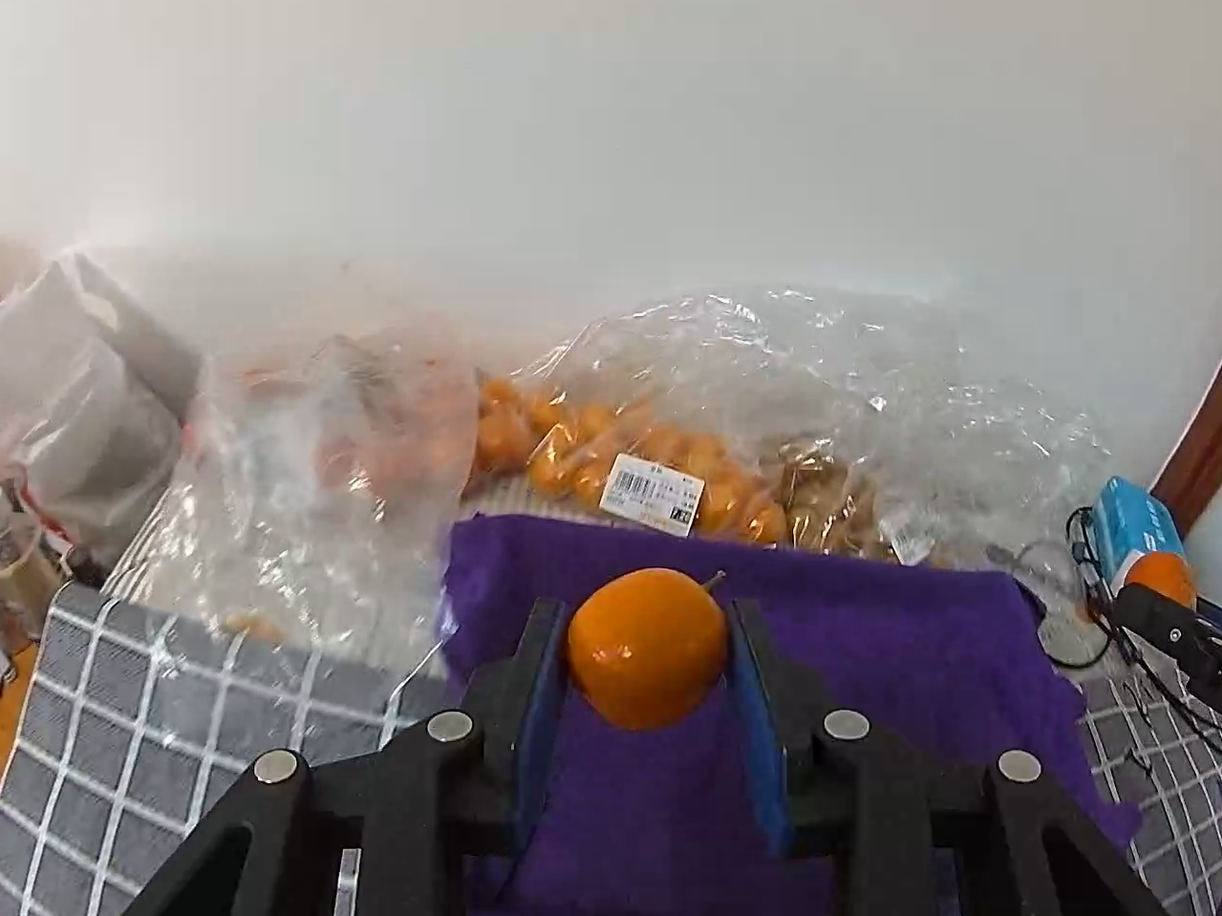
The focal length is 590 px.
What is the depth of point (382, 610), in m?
0.256
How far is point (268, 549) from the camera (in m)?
0.248
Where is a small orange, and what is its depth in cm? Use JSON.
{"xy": [646, 649], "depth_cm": 10.4}
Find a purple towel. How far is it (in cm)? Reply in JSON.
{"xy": [646, 864], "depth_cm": 20.2}
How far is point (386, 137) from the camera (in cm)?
32.2
